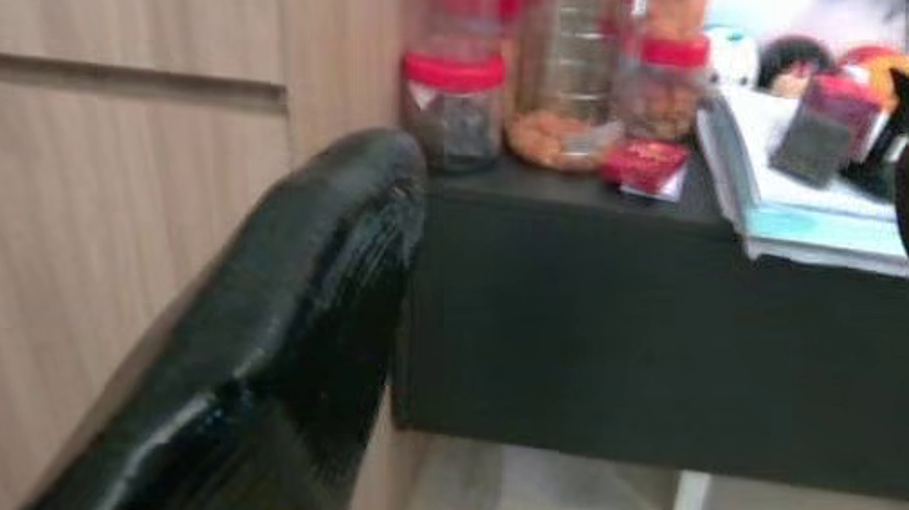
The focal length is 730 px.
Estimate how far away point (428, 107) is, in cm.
70.1
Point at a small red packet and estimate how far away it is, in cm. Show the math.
Position in the image: (641, 164)
Edges: (607, 157), (674, 170)
Size in pixels = √((674 - 607)² + (170 - 157)²) = 68 px
Real size ≈ 6.9 cm
Depth = focal length × real size / size in pixels = 730 × 6.9 / 68 = 74.1 cm
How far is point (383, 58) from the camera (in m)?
0.644
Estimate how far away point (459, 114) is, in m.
0.706
